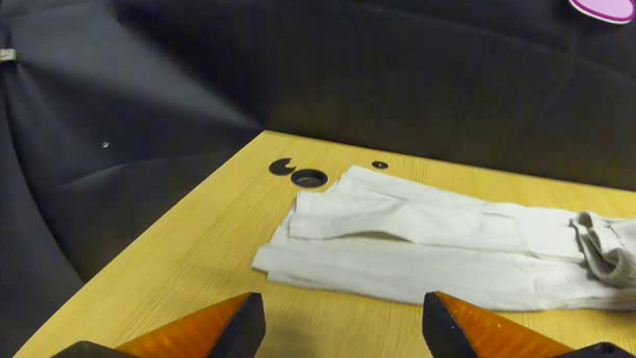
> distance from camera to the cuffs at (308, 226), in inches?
15.0 inches
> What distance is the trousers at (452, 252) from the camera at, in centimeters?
34.3 centimeters
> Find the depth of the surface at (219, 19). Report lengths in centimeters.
43.4 centimeters
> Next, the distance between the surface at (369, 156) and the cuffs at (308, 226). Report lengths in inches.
8.9 inches
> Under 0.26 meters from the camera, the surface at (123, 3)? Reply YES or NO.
NO
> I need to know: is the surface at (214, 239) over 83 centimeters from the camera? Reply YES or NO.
NO
